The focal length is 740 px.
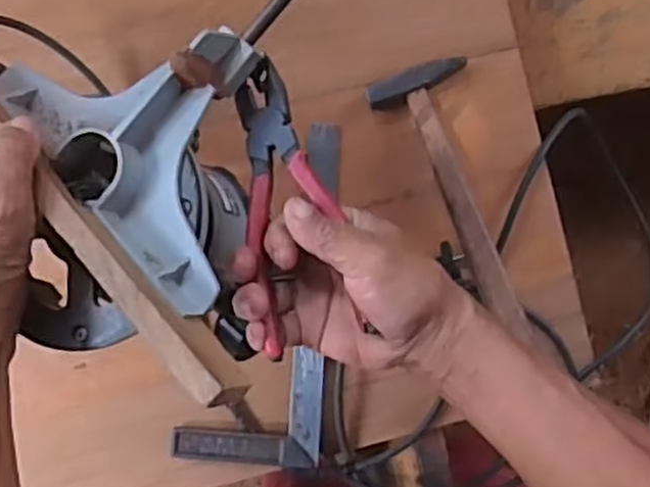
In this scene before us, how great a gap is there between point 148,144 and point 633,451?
331 mm

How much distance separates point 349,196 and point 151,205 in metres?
0.246

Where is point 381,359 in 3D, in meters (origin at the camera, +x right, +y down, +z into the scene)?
(0.037, 0.071, 0.459)

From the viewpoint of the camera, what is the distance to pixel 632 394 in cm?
127.0

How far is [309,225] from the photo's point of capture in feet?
1.444

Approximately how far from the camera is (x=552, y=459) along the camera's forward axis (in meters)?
0.425

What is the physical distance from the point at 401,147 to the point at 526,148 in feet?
0.364

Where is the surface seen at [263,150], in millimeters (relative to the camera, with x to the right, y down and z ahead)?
(-38, -60, 473)

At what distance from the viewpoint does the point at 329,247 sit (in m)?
0.439

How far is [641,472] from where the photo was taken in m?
0.394

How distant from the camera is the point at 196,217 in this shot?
17.47 inches

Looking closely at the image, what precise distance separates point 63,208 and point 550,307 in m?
0.420

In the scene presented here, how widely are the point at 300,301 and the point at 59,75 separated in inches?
12.31

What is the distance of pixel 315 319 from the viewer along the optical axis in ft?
1.577

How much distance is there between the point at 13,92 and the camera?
1.594ft

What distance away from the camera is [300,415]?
0.665 m

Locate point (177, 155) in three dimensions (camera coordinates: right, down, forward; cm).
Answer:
(-8.6, -5.3, 44.7)

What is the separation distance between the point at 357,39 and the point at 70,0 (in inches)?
10.01
